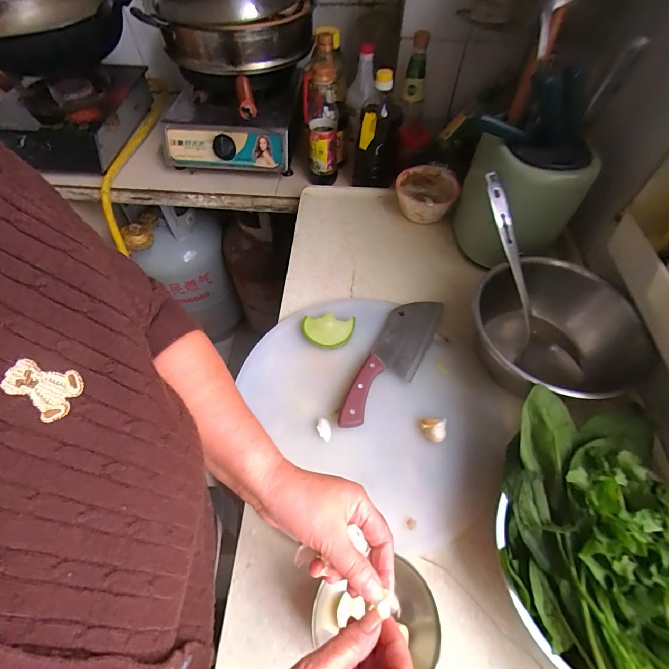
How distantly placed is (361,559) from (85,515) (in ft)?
0.654

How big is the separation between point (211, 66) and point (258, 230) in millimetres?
386

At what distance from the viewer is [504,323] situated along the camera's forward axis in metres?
0.616

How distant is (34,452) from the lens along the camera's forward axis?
0.161 metres

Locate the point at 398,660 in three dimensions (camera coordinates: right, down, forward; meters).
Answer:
(0.043, 0.222, 0.245)

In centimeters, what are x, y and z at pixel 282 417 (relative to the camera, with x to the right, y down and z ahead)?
(-7.3, 11.6, 50.7)

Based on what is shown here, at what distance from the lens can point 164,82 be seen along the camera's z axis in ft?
3.683

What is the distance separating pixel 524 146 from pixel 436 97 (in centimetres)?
40.0

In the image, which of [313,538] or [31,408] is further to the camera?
[313,538]

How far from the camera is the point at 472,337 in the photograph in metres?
0.558

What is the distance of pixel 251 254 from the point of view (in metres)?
1.108

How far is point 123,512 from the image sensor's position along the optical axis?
182 millimetres

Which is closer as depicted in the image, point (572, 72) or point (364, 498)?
point (364, 498)

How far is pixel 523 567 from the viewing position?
0.371 meters

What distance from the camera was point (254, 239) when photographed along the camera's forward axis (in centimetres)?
107.0

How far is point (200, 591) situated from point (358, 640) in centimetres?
11.9

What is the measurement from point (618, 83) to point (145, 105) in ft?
3.603

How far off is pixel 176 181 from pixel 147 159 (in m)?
0.088

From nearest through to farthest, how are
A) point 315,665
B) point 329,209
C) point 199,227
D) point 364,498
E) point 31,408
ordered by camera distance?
point 31,408
point 315,665
point 364,498
point 329,209
point 199,227

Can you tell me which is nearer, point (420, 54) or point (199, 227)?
point (420, 54)

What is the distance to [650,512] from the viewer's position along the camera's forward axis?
34.4cm

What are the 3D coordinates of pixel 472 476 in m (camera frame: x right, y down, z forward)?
(0.183, 0.188, 0.477)

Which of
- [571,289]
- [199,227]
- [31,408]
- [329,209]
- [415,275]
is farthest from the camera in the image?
[199,227]
